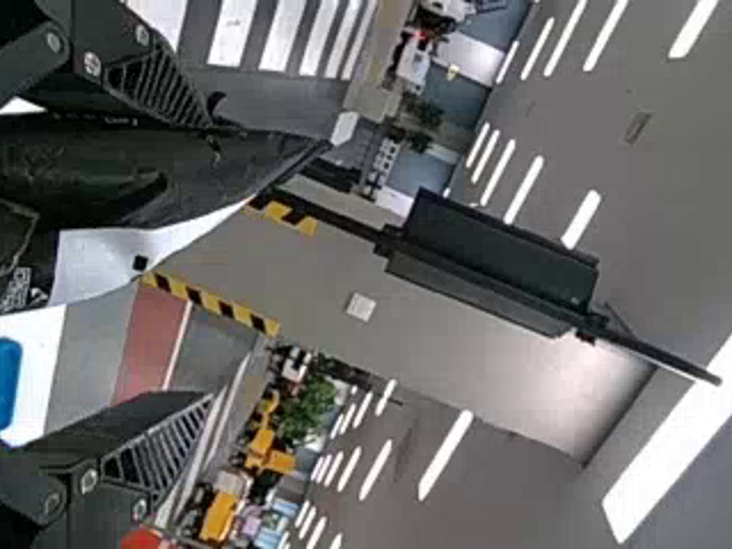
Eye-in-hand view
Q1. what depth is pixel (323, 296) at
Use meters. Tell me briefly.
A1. From the lens, pixel (323, 296) is about 2.510 meters away.

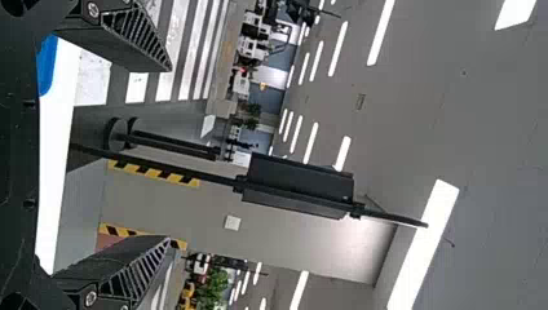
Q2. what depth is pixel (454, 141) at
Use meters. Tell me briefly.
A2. From the lens, pixel (454, 141) is about 2.127 meters away.

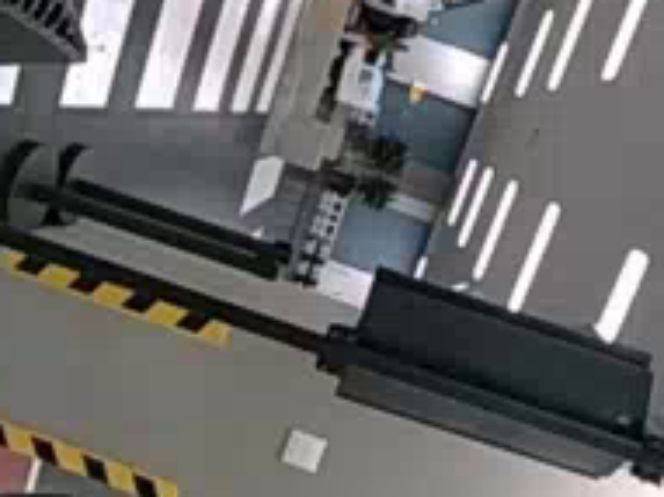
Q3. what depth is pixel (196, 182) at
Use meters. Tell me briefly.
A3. From the lens, pixel (196, 182) is about 4.335 meters away.

